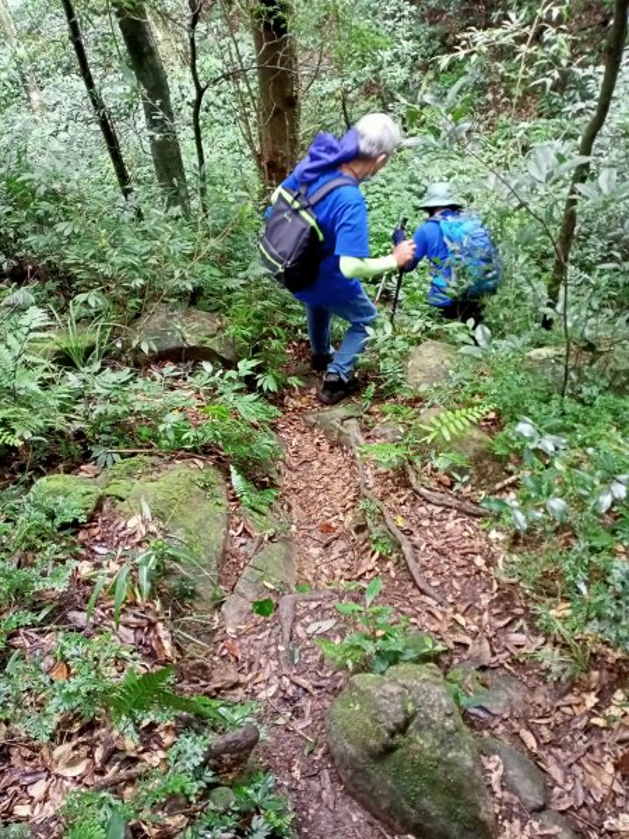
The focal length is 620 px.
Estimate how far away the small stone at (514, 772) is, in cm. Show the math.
Edge pixels: (482, 737), (544, 809)
True span ≈ 40.9 cm
Span in pixels = √((544 - 482)² + (809 - 737)²) = 95 px
Distance = focal length · true span / span in pixels = 620 · 40.9 / 95 = 266.9 cm
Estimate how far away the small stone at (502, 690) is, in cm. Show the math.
Edge pixels: (482, 693), (528, 693)
True span ≈ 22.0 cm
Span in pixels = 528 - 482 = 46 px
Distance = focal length · true span / span in pixels = 620 · 22.0 / 46 = 296.5 cm
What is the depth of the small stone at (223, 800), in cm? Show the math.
Edge pixels: (209, 799), (234, 799)
True span ≈ 9.1 cm
Span in pixels = 234 - 209 = 25 px
Distance = focal length · true span / span in pixels = 620 · 9.1 / 25 = 225.7 cm
